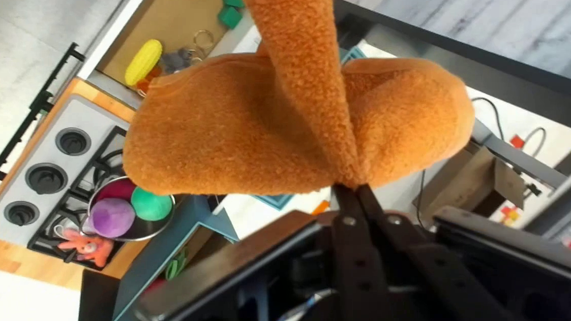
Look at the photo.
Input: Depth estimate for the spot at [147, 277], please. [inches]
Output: approx. 23.7 in
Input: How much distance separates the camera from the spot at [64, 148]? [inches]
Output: approx. 23.0 in
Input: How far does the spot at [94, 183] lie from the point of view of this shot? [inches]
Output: approx. 24.6 in
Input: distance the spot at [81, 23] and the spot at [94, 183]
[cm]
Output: approx. 64.1 cm
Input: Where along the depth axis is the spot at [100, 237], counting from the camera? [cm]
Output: approx. 65.0 cm
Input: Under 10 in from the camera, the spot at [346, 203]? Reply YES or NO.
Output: YES
